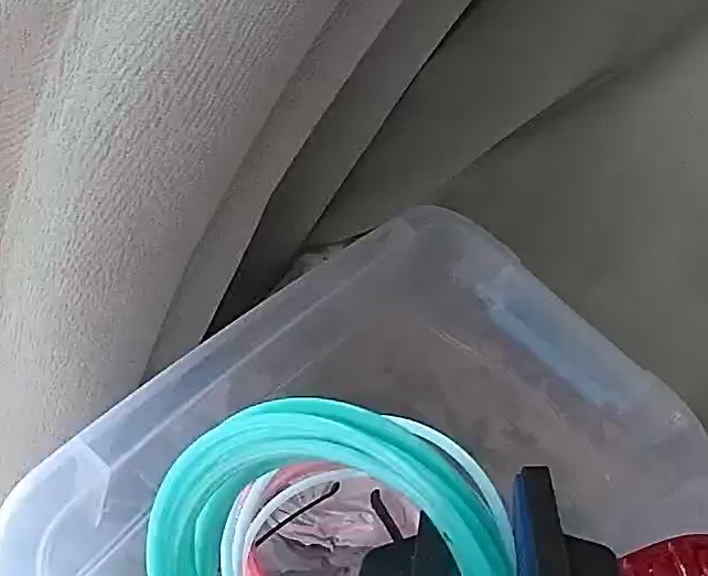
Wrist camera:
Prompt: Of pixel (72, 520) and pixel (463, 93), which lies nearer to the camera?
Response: pixel (72, 520)

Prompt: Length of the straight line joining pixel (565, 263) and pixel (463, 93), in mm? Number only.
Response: 154

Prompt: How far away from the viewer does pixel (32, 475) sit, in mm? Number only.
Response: 152

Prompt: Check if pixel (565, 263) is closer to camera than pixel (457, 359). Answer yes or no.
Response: No.

